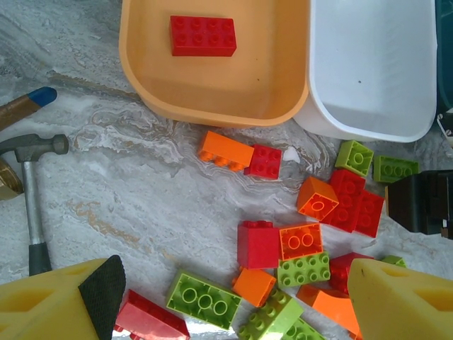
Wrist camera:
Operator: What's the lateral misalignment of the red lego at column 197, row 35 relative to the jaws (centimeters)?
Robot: left 3.6 cm
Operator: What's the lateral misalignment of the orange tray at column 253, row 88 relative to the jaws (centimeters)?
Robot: right 2.2 cm
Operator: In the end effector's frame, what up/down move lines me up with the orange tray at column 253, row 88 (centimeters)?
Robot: up 2.2 cm
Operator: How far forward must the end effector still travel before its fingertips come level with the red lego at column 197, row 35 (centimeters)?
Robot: 22.9 cm
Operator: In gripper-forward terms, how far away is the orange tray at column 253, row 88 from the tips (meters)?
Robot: 0.245 m
